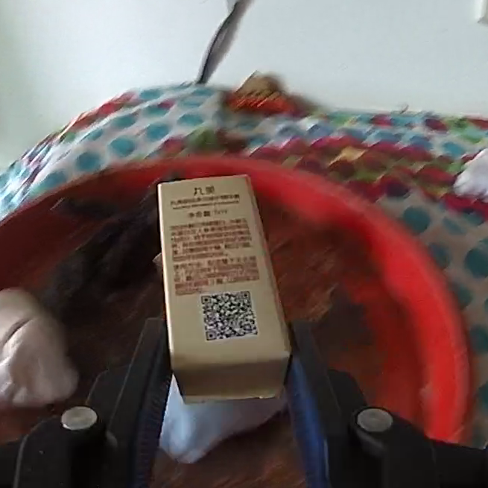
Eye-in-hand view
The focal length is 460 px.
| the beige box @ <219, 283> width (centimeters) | 3.1 |
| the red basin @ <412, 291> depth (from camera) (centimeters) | 26.9 |
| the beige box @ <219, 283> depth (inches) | 4.9 |
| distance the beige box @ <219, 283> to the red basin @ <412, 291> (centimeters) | 19.0 |
